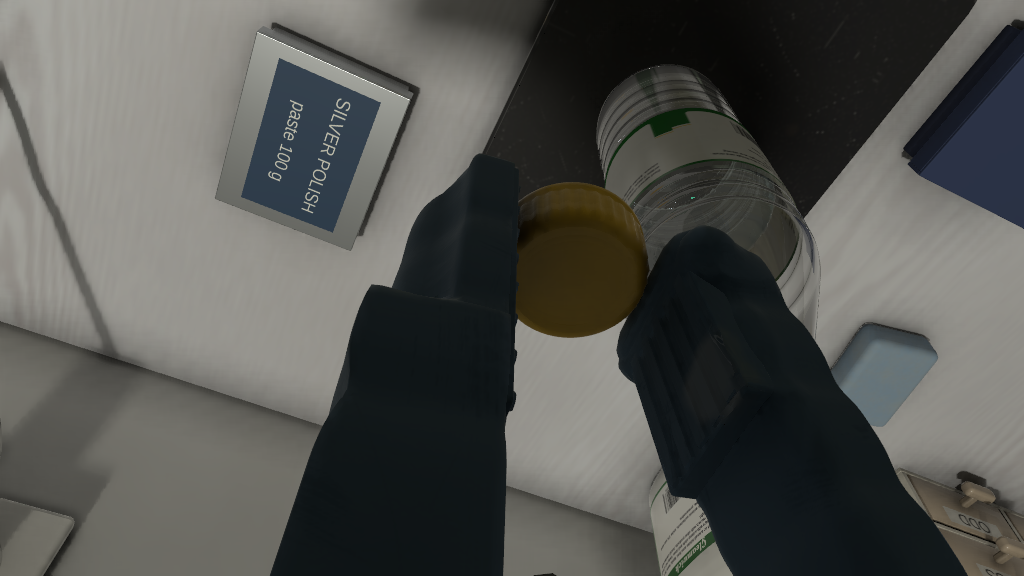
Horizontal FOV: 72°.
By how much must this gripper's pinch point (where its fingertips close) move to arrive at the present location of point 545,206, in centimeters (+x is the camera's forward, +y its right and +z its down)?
(-1.2, 0.9, -0.4)

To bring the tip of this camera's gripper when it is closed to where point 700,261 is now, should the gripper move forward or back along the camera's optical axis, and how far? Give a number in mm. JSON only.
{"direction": "back", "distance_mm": 18}

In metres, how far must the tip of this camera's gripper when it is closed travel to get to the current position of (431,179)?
0.245

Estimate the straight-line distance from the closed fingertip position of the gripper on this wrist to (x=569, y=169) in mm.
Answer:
220

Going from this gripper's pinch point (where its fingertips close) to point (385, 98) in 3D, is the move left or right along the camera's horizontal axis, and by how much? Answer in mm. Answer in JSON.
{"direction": "left", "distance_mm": 58}

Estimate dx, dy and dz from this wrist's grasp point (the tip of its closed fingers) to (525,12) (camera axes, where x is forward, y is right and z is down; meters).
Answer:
(0.186, 0.009, -0.119)

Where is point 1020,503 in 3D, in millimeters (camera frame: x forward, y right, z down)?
(529, 380, 161)

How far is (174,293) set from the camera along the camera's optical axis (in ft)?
1.424

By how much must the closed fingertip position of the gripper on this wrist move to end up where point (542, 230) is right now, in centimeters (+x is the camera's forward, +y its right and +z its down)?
(-1.5, 0.8, 0.1)

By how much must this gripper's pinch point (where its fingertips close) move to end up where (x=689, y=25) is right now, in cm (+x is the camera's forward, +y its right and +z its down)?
(17.0, 8.3, -10.7)

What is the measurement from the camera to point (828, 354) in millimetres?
451

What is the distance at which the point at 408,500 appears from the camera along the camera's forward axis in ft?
0.221

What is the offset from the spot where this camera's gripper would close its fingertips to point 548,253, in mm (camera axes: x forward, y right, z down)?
(-12, 9, 5)

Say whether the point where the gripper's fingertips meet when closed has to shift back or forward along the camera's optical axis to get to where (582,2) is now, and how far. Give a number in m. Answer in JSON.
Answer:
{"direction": "forward", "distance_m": 0.166}

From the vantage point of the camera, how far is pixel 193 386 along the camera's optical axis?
476 mm

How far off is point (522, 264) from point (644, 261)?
2.4cm

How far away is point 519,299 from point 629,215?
0.028 meters

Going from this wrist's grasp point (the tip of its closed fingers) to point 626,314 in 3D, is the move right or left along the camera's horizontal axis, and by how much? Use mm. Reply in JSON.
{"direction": "right", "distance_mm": 26}

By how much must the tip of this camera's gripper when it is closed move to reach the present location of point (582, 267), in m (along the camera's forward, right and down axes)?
(-0.011, 0.016, 0.008)

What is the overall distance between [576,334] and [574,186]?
0.031m
